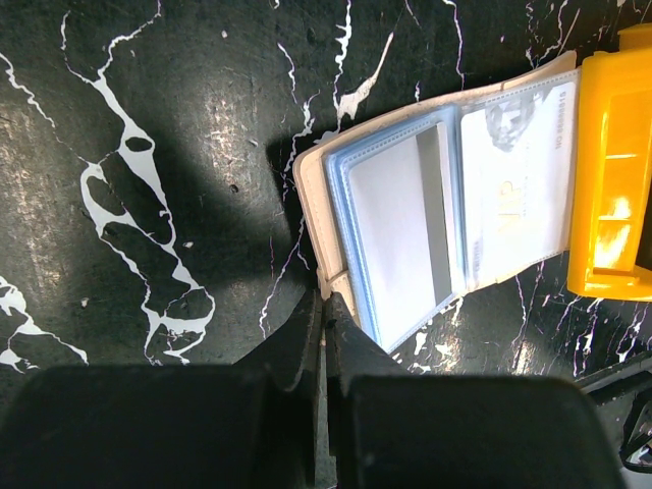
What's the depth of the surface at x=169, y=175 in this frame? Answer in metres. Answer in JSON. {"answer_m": 0.131}
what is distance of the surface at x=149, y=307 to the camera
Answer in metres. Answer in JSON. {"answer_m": 0.145}
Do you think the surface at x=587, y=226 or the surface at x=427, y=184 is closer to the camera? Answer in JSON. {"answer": "surface at x=427, y=184"}
